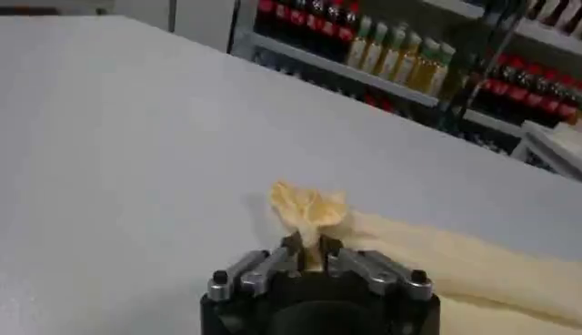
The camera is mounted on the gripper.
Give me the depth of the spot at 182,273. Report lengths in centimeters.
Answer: 17.8
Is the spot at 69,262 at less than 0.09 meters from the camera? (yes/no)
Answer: No.
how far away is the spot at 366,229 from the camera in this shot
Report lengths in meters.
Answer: 0.260
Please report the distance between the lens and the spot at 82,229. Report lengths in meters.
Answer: 0.178
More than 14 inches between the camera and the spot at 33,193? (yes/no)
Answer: No.
